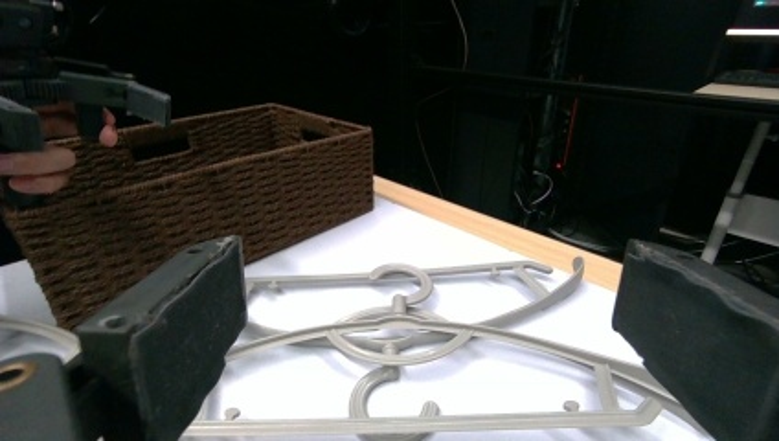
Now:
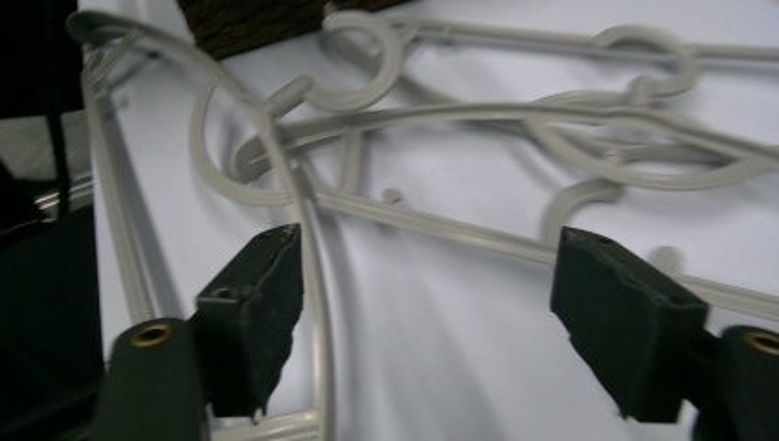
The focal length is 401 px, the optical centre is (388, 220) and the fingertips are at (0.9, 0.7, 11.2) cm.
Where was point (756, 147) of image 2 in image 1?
[463, 325]
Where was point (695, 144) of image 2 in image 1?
[433, 330]
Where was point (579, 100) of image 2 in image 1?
[364, 315]
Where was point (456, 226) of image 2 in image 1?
[285, 423]
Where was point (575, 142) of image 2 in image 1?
[363, 344]
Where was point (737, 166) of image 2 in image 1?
[457, 338]
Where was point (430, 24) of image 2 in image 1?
[261, 280]
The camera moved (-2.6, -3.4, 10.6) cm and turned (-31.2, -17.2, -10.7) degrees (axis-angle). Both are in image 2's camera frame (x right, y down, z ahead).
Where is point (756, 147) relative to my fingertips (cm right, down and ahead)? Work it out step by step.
Same point in image 1: (463, 325)
Lens distortion: small
Corrected for the turn = (463, 325) rotated by (31.2, 17.2, 10.7) degrees = (599, 126)
Shift in x = 599 - 756 = -157 px
Pixels from centre = 599 - 388 = 211 px
Depth = (focal length × move right - pixels from centre × move ahead) / shift = (401 × (-2.6) - 211 × 10.6) / (-157) = (-1042.6 - 2236.6) / (-157) = -3279.2 / (-157) = 20.9 cm
Right of the camera = (x - centre x) × depth / focal length = (756 - 388) × 20.9 / 401 = 19.2 cm
Down from the camera = (y - centre y) × depth / focal length = (147 - 220) × 20.9 / 401 = -3.8 cm
Offset = (right, down, depth) - fingertips = (19.2, -3.8, 20.9) - (0.9, 0.7, 11.2) = (18.3, -4.5, 9.7) cm
Between the fingers? no
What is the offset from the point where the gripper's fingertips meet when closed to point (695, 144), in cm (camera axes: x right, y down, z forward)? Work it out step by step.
Same point in image 1: (433, 330)
Lens distortion: small
Corrected for the turn = (433, 330) rotated by (31.2, 17.2, 10.7) degrees = (563, 125)
Shift in x = 563 - 695 = -132 px
Pixels from centre = 563 - 388 = 175 px
Depth = (focal length × move right - pixels from centre × move ahead) / shift = (401 × (-2.6) - 175 × 10.6) / (-132) = (-1042.6 - 1855) / (-132) = -2897.6 / (-132) = 22.0 cm
Right of the camera ≈ 17.0 cm
Down from the camera ≈ -4.2 cm
Offset = (right, down, depth) - fingertips = (17.0, -4.2, 22.0) - (0.9, 0.7, 11.2) = (16.1, -4.9, 10.8) cm
Between the fingers? no
